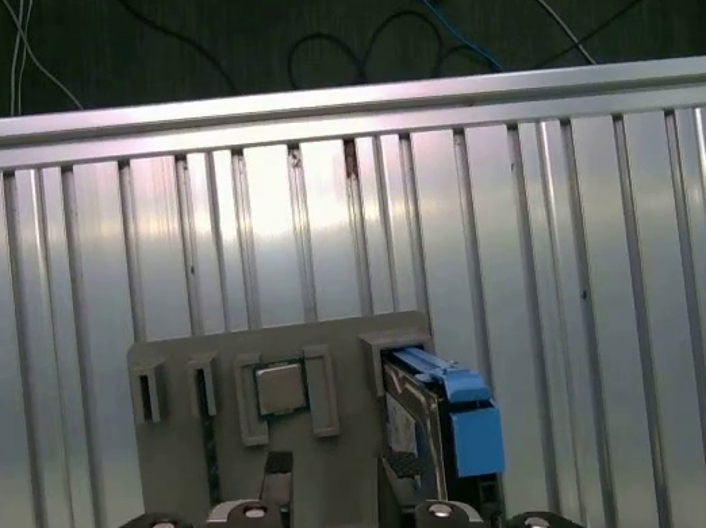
If the frame were rotated by two half-turns, where would the disk located at column 448, row 419 sit relative to the chip located at column 276, row 388, left or right? -> right
Moving straight at a fixed speed, which of the chip located at column 276, row 388 or the disk located at column 448, row 419 would take the camera fewer seconds to touch? -> the disk
Is there more horizontal room between the grey rack located at column 179, row 480 and the right edge of the photo than between it and the left edge? -> yes
